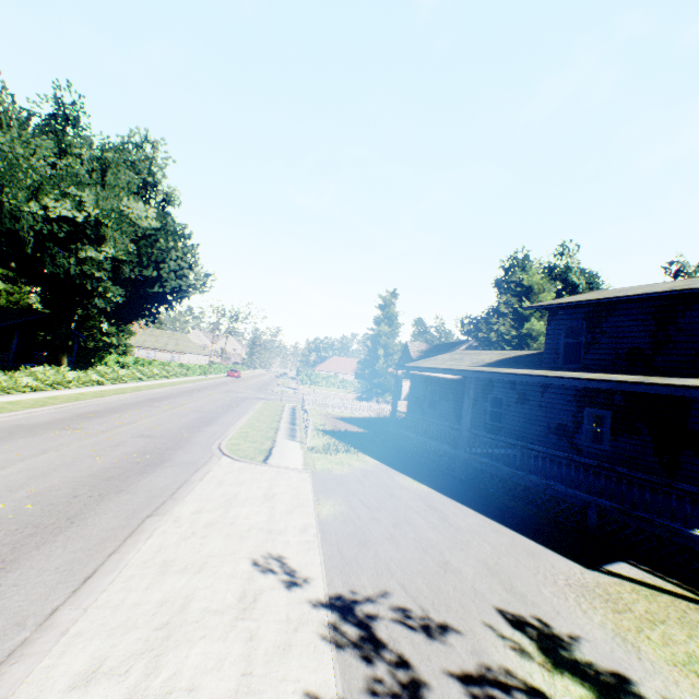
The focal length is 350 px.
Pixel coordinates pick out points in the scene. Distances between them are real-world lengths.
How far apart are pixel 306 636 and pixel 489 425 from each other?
54.7 feet

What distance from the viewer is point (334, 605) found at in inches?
214

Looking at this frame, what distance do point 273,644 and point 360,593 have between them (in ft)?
5.92

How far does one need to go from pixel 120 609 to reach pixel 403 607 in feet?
13.5

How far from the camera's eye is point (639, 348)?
45.1ft

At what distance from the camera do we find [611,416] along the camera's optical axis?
46.7 feet

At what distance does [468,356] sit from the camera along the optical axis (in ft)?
82.4

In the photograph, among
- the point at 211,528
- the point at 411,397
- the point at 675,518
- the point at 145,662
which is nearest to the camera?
the point at 145,662

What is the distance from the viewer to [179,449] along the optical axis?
12844 millimetres

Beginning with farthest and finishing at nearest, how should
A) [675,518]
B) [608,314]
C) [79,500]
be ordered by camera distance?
[608,314] > [675,518] > [79,500]

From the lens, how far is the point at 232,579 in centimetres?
564

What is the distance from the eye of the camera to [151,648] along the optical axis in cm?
416

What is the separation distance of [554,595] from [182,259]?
33.4 meters

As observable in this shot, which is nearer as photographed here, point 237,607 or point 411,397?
point 237,607

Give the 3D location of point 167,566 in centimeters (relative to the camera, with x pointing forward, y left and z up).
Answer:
(577, 300, -358)

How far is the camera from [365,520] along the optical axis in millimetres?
8789

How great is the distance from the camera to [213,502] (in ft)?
27.8

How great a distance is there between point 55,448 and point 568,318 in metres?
20.8

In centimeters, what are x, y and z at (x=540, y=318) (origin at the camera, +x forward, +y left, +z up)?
(3416, -1863, 304)

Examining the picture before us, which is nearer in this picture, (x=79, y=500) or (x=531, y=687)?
(x=531, y=687)

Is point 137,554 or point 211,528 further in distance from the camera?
point 211,528

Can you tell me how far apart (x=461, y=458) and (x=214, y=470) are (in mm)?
9411

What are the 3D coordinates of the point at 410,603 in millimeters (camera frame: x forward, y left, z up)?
(5738, -995, -4169)
